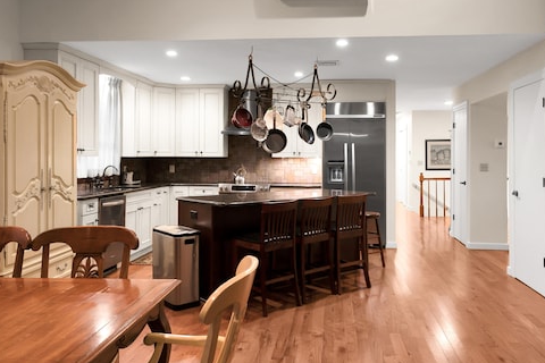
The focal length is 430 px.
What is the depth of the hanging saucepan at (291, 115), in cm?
452.3
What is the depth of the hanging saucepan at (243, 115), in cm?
430.9
